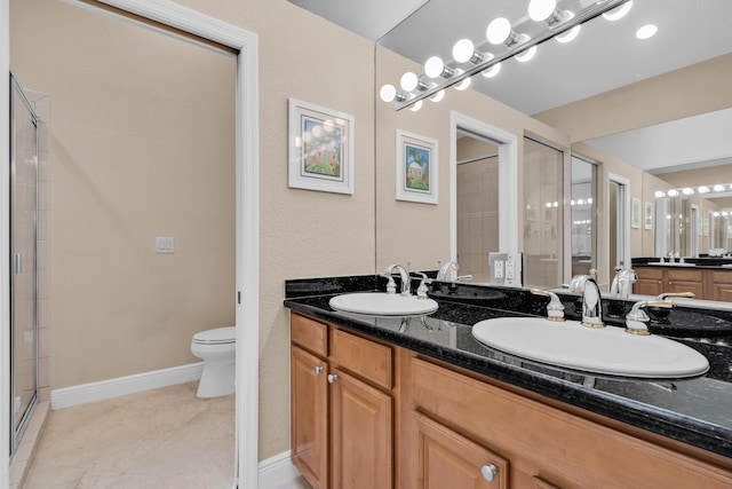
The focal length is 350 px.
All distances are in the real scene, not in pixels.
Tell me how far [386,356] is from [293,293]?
71cm

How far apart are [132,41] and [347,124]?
194 centimetres

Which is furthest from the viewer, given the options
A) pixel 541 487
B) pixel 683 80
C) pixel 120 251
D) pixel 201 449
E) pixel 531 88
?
pixel 120 251

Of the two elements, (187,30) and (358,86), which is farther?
(358,86)

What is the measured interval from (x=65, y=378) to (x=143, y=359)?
44 centimetres

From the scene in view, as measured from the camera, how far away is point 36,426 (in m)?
1.98

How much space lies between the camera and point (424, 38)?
1819 mm

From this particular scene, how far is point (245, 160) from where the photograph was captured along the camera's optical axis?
1.54 m

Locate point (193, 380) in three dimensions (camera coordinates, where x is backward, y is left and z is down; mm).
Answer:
(-2779, 1352, 1069)

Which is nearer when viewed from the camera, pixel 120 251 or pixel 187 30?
pixel 187 30

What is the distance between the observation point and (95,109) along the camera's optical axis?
2.44 metres

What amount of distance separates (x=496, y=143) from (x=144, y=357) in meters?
2.76

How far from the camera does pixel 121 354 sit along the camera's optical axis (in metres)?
2.52

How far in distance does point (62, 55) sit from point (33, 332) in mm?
1782

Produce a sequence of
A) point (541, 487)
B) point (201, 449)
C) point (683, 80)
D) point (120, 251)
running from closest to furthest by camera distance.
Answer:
point (541, 487), point (683, 80), point (201, 449), point (120, 251)

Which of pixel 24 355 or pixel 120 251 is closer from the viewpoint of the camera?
pixel 24 355

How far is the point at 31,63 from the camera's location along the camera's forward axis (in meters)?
2.23

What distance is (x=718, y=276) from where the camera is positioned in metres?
0.96

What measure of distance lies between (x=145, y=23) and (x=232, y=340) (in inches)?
74.5

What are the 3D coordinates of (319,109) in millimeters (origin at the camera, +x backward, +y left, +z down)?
(-1757, 230, -670)

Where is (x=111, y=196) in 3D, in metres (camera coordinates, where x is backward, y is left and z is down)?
(-2.50, 1.80, -0.34)

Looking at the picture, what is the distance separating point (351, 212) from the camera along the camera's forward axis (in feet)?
6.21

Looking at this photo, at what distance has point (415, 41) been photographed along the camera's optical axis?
1864 mm
